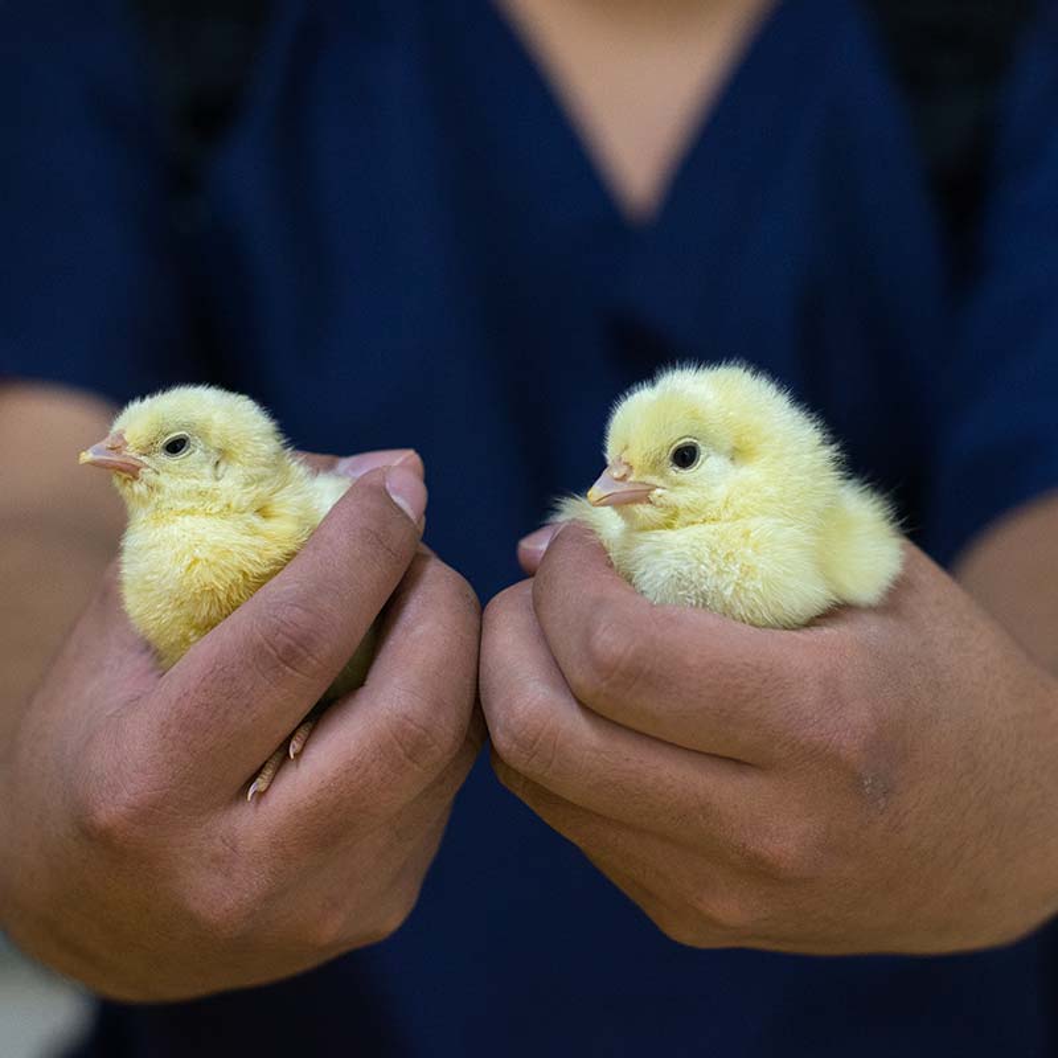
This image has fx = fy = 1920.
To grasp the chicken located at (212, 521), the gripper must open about 47 mm.
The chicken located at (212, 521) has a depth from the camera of 374 mm.
